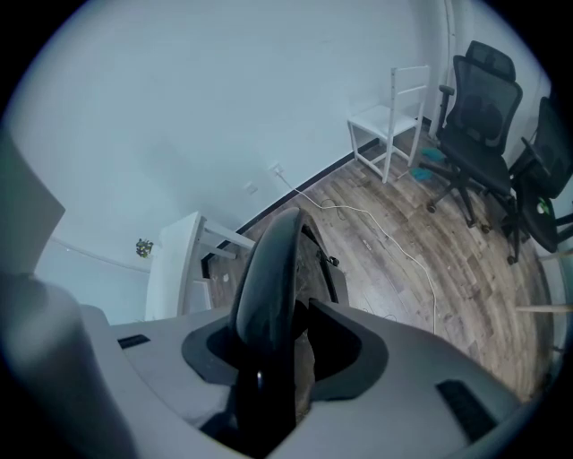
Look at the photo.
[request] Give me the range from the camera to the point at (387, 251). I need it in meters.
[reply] 0.817 m
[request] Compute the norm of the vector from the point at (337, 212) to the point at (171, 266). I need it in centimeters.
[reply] 116.8 cm
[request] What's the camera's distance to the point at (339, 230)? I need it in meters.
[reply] 1.016 m
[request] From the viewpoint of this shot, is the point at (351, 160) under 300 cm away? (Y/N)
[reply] Y
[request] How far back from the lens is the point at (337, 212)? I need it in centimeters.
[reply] 107.7 cm
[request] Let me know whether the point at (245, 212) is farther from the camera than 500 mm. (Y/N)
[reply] Y
